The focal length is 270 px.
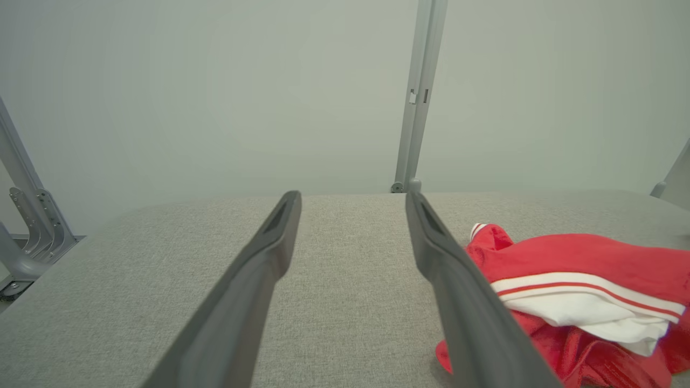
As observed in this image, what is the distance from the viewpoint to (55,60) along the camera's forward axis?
1.761ft

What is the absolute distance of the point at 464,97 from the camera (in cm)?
69.0

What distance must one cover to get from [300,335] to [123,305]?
17.7 cm

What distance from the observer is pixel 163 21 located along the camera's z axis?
534 millimetres

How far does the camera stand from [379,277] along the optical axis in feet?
0.918

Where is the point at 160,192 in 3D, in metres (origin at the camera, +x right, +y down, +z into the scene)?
(-0.503, 0.019, 0.710)

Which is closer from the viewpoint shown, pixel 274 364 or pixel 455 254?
pixel 455 254

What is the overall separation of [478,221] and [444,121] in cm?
41.4

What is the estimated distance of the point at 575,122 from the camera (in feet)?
2.469

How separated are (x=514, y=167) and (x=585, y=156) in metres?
0.245

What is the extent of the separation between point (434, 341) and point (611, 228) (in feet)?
1.209

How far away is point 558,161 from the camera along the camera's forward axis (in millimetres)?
812

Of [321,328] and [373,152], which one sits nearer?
[321,328]

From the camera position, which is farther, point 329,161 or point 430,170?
point 430,170

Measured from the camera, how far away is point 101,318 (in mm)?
232

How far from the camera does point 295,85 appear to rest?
623 millimetres

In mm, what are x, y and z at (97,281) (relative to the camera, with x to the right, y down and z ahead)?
(-267, 103, 272)

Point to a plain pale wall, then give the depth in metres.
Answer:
(215, 80), 0.599 metres
